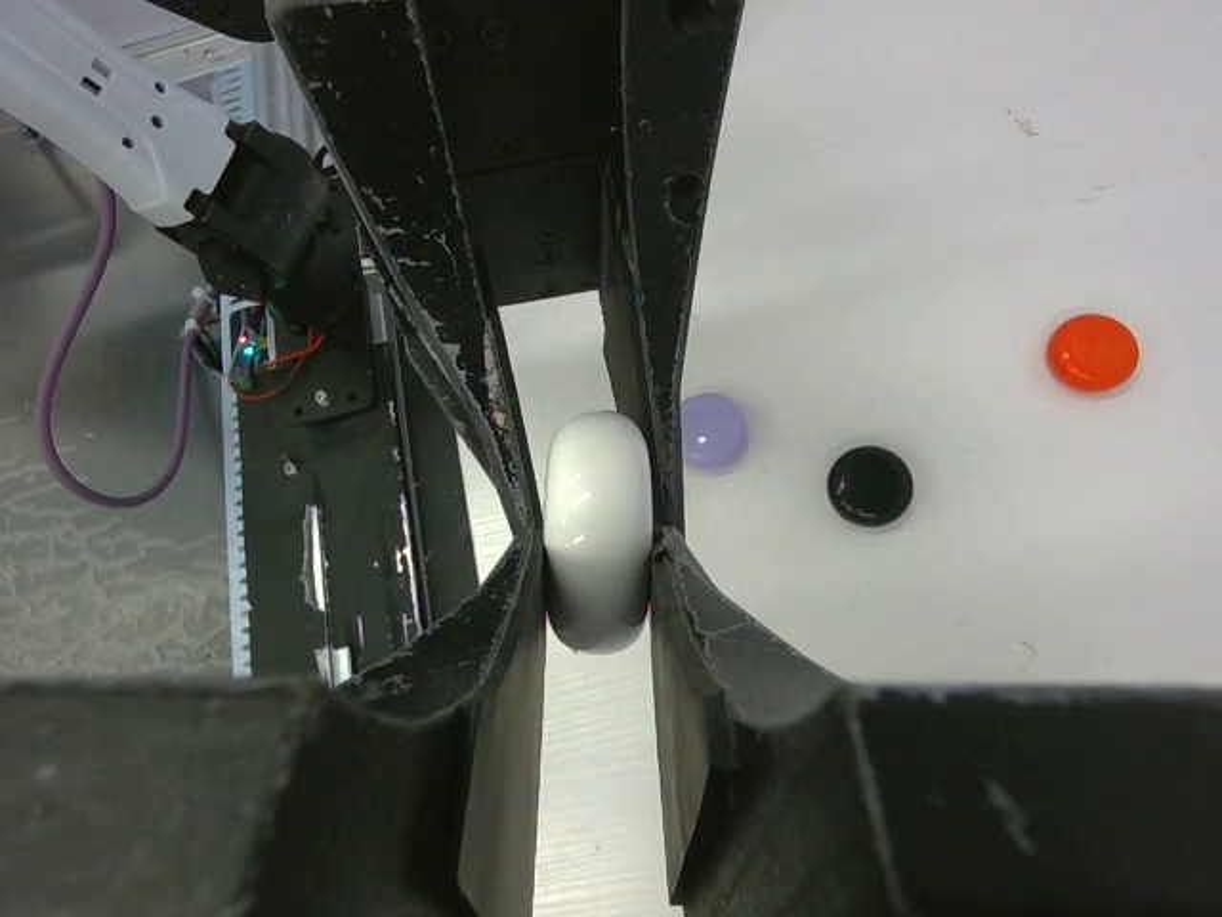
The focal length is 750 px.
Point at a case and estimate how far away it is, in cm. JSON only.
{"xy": [600, 526], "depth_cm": 13.0}
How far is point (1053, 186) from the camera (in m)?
0.49
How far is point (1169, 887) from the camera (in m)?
0.03
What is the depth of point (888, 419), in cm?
46.3
